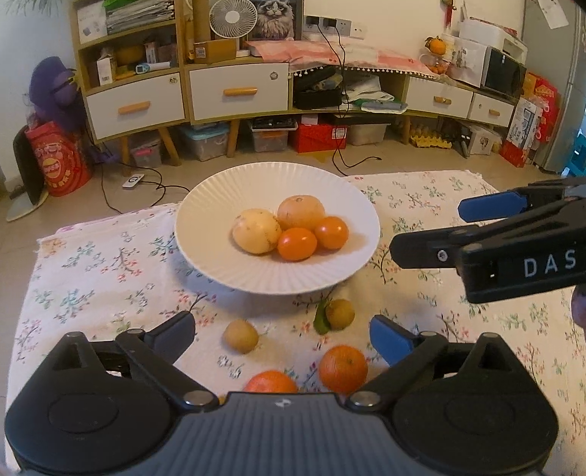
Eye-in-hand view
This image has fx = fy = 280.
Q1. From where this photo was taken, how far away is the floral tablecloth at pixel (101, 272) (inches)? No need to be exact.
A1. 10 in

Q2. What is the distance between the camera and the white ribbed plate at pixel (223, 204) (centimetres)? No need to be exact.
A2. 32 cm

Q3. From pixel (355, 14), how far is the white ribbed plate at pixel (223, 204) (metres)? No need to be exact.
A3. 1.32 m

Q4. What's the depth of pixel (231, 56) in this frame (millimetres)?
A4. 864 mm

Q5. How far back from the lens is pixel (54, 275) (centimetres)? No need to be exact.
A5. 25 cm

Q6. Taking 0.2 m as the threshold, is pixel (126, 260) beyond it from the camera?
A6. yes

